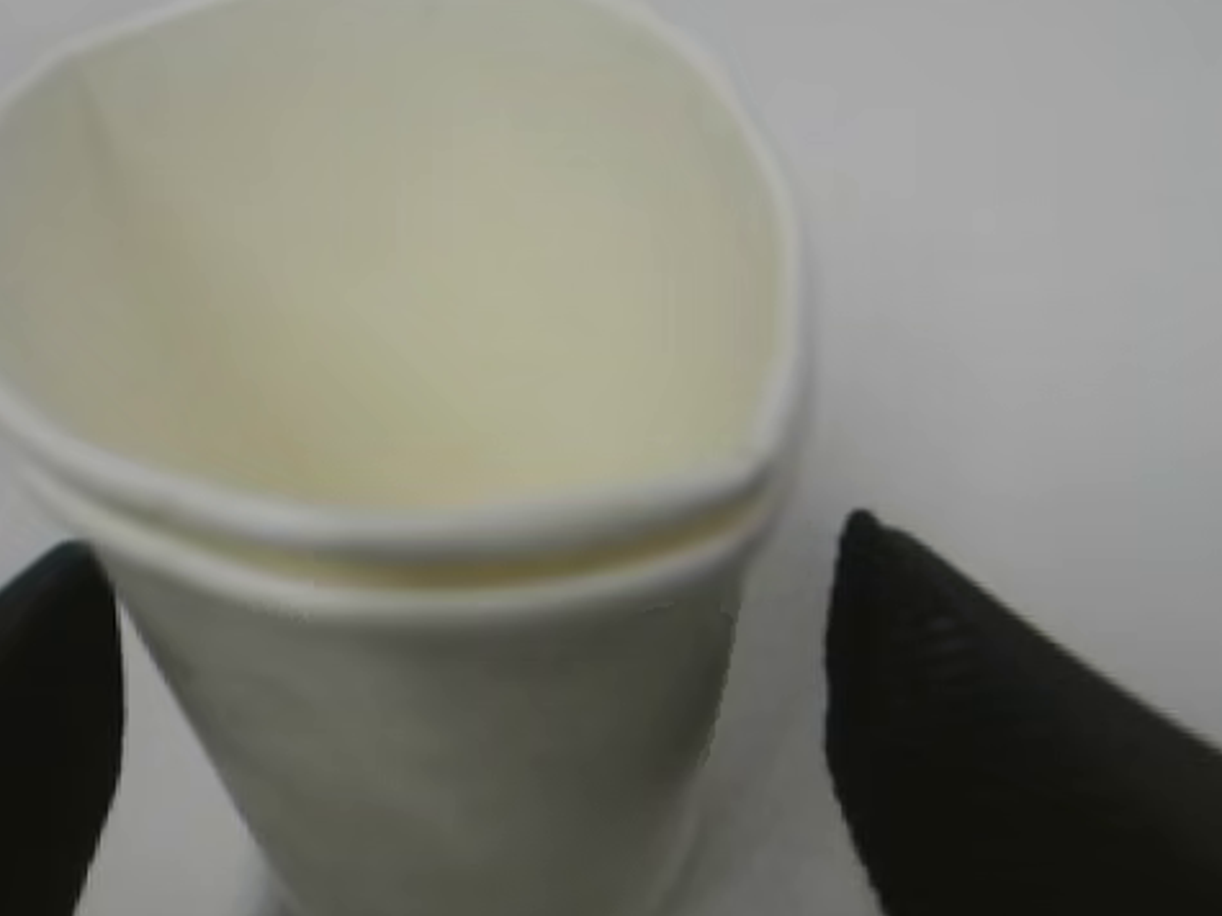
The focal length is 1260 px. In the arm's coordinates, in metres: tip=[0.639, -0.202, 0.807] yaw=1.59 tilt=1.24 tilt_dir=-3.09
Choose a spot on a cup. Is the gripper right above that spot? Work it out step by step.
Cup: pixel (366, 286)
Spot straight below the gripper: (502, 838)
Error right in the picture: about -0.010 m
Error up in the picture: about 0.040 m
Picture right, in the arm's axes = (cos(yaw), sin(yaw)) = (cos(1.59), sin(1.59)) = (-0.019, 1.000)
Picture up, in the arm's axes = (-sin(yaw), cos(yaw)) = (-1.000, -0.019)
Move = error right * picture right + error up * picture up = -0.010 * (-0.019, 1.000) + 0.040 * (-1.000, -0.019) = (-0.040, -0.011) m
New position = tip + move = (0.639, -0.202) + (-0.040, -0.011) = (0.599, -0.213) m
Distance to move = sqrt((-0.040)^2 + (-0.011)^2) = 0.041 m
Lined up (within 0.02 m)? 0.041 >= 0.02, so no
